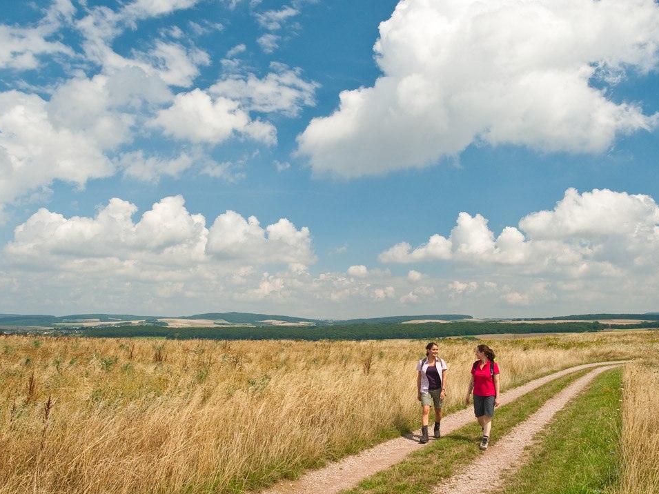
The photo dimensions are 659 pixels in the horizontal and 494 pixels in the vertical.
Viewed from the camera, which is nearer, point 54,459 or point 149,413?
point 54,459

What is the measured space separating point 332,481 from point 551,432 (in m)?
6.71

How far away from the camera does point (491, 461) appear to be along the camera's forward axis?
385 inches

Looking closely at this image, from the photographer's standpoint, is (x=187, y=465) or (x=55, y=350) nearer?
(x=187, y=465)

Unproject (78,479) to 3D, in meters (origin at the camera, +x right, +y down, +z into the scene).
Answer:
(-3.38, 3.16, 6.70)

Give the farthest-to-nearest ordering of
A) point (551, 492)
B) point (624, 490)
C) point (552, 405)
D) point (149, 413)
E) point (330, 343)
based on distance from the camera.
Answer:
1. point (330, 343)
2. point (552, 405)
3. point (149, 413)
4. point (551, 492)
5. point (624, 490)

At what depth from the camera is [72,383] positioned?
13.4 metres

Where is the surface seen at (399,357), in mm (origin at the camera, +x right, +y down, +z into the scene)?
(4182, 6658, 29135)

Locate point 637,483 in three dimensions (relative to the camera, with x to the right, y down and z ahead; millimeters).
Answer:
(4111, 3183, 6341)

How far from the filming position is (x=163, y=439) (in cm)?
826

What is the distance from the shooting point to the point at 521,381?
25.4 metres

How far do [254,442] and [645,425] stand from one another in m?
7.84

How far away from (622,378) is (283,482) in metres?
21.3

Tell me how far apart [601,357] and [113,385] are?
4389 cm

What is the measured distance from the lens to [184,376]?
14.8m

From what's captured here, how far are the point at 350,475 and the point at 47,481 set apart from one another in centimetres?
498

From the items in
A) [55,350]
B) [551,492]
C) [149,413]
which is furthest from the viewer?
[55,350]

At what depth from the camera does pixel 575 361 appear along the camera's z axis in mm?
39570

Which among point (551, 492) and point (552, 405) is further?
point (552, 405)

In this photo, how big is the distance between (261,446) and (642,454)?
6.70m

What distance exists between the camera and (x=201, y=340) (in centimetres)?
3652

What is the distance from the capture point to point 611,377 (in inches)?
995

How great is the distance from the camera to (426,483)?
842 centimetres
